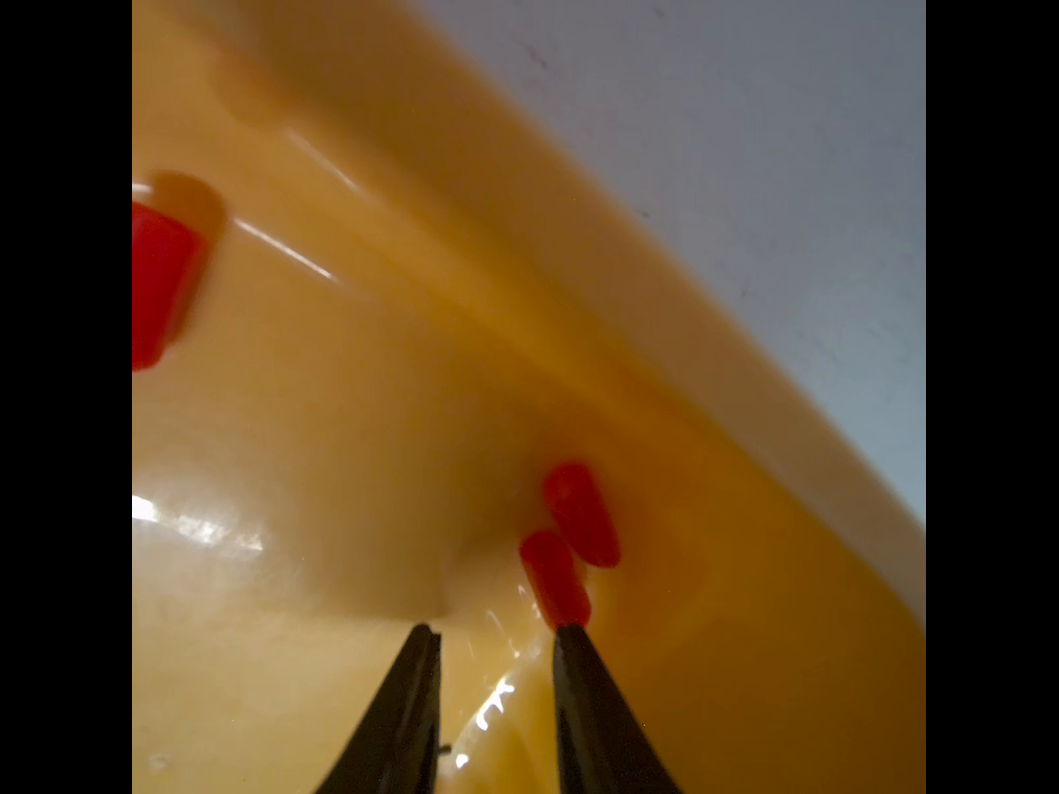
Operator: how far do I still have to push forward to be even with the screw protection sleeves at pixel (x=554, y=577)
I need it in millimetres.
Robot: 10
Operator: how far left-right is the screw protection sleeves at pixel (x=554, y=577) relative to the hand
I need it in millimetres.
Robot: 14 right
